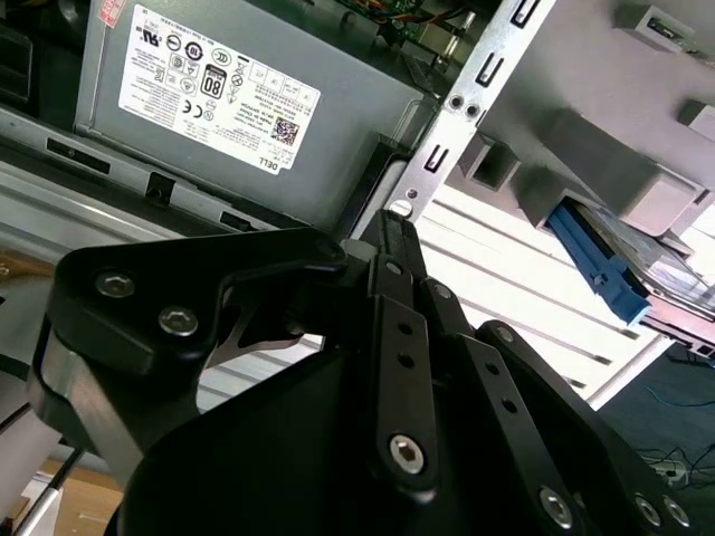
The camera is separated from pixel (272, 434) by 2.6 inches.
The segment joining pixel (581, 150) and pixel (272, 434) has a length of 11.4 inches.
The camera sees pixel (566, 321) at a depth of 17.3 inches.
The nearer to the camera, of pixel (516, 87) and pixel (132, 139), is pixel (132, 139).
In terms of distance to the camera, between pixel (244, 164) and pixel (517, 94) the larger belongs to pixel (517, 94).
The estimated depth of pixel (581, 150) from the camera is 11.3 inches.
